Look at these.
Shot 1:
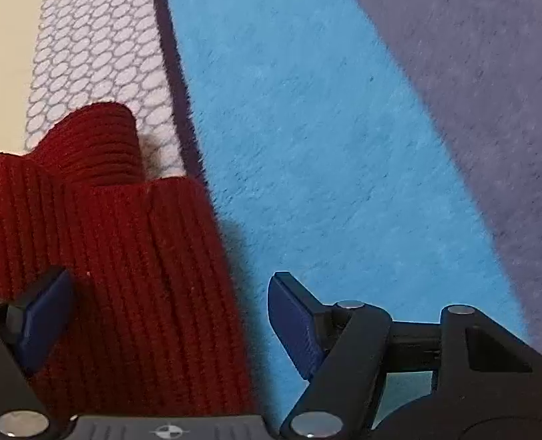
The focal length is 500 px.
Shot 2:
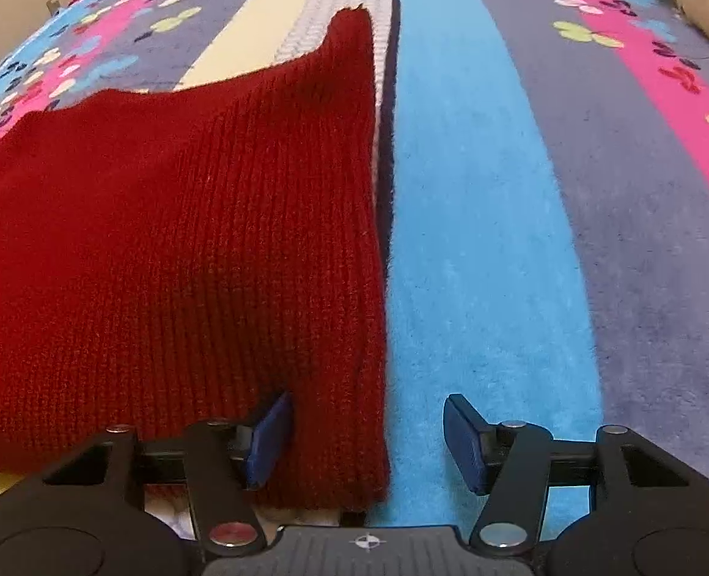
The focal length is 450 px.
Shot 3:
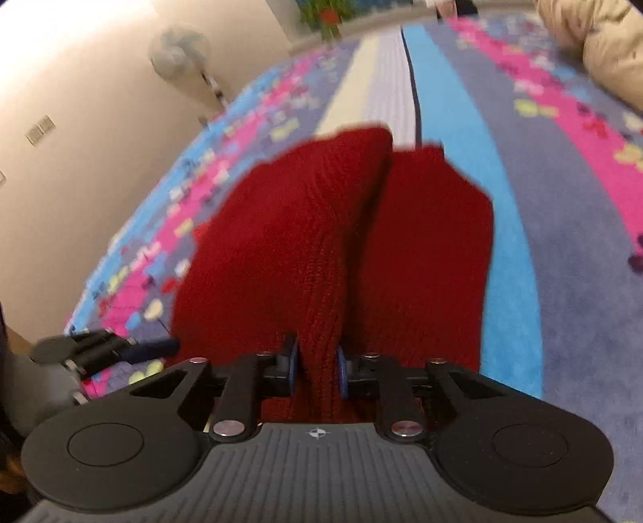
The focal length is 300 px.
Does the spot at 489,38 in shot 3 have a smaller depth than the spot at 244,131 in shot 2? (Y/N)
N.
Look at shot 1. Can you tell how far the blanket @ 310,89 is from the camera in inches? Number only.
9.1
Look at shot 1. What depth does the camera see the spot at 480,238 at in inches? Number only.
7.0
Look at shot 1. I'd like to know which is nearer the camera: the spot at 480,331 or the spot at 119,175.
spot at 480,331
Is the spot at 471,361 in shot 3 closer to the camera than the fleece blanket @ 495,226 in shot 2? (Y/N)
Y.
